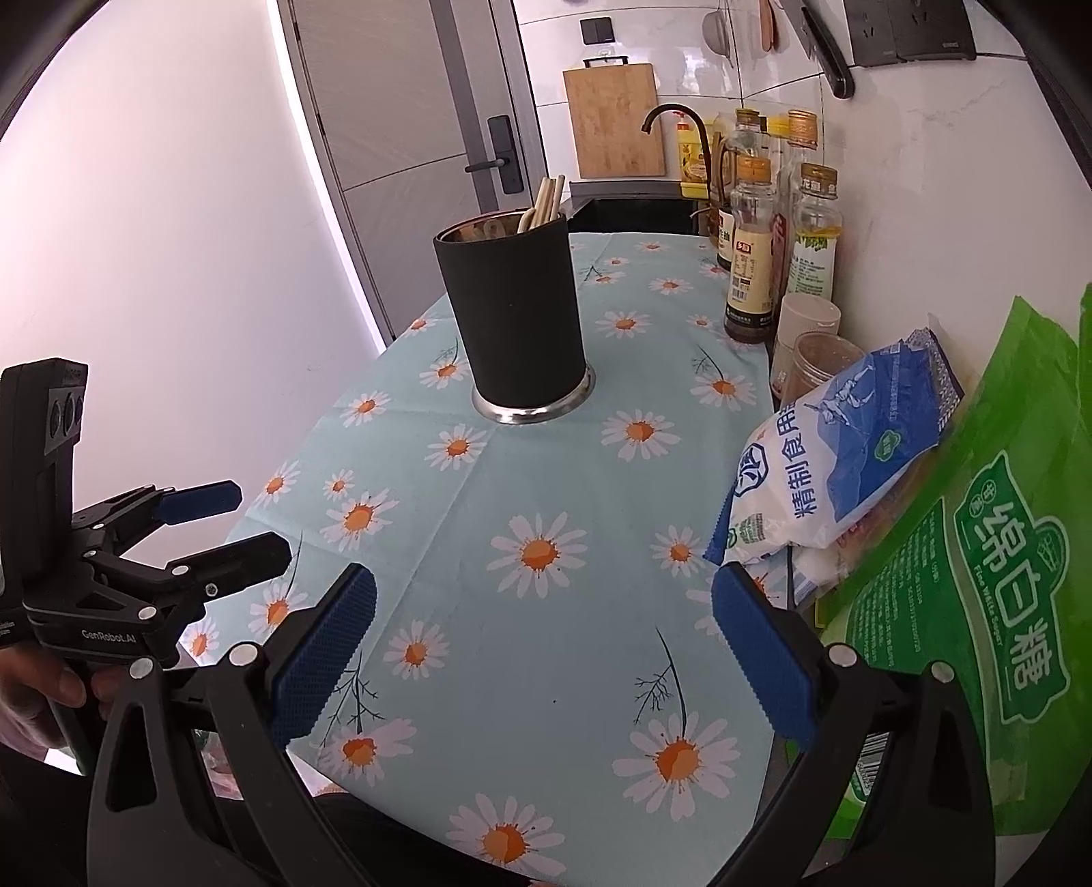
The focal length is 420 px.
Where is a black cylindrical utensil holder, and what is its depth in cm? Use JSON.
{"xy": [510, 284], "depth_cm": 28.6}
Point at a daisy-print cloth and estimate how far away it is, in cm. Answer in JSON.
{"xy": [544, 700], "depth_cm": 20.2}
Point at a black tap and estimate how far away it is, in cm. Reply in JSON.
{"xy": [646, 127], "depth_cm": 75.1}
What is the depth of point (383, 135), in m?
1.111
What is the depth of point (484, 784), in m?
0.169
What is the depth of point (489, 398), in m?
0.378
